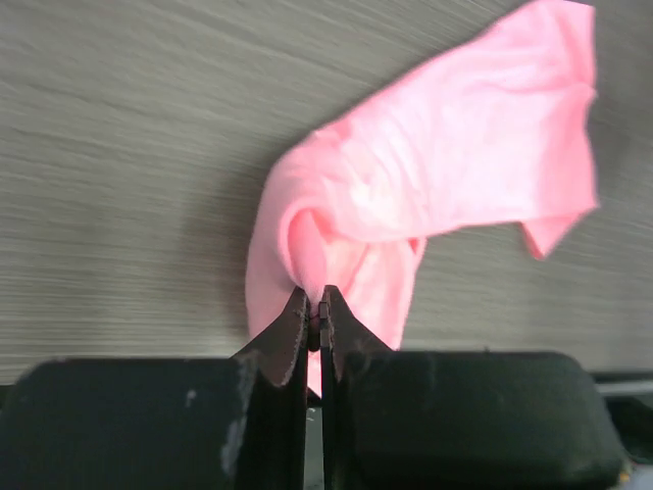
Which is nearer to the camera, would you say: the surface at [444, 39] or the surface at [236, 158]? surface at [236, 158]
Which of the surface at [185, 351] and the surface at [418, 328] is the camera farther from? surface at [418, 328]
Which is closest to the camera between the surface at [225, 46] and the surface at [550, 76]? surface at [225, 46]
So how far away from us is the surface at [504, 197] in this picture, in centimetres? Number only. 36.7
